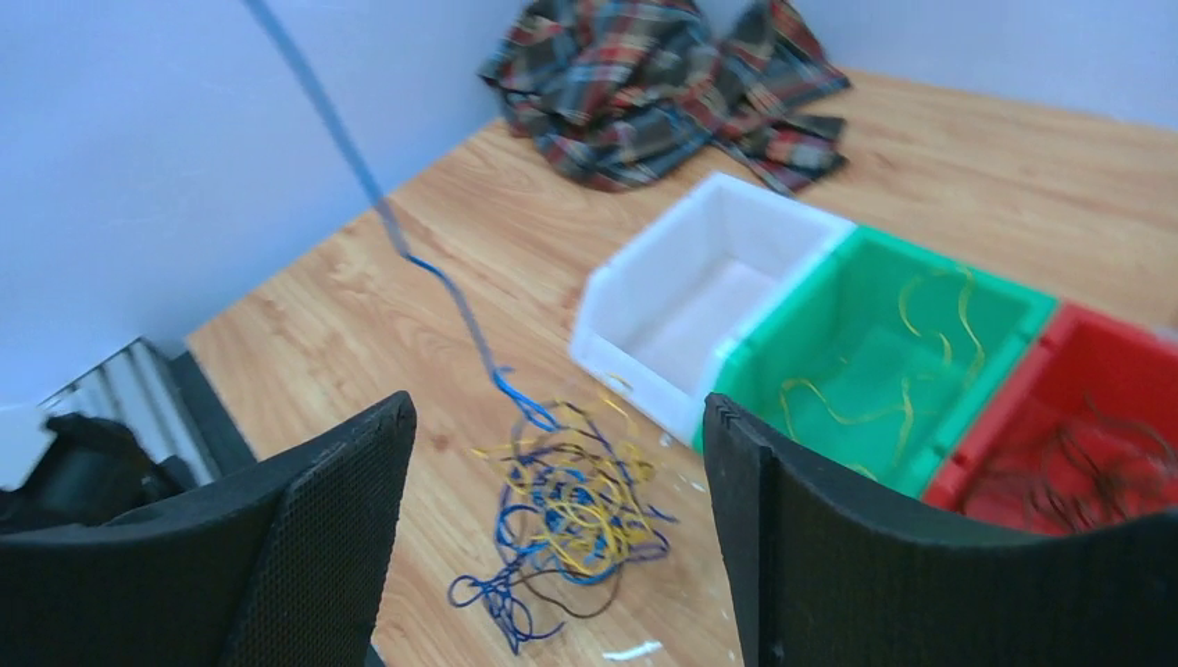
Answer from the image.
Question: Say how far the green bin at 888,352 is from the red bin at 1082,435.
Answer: 11.5 cm

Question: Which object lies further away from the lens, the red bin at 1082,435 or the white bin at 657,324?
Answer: The white bin

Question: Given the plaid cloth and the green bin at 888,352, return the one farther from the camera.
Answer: The plaid cloth

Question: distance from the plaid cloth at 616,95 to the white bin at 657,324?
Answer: 30.5 cm

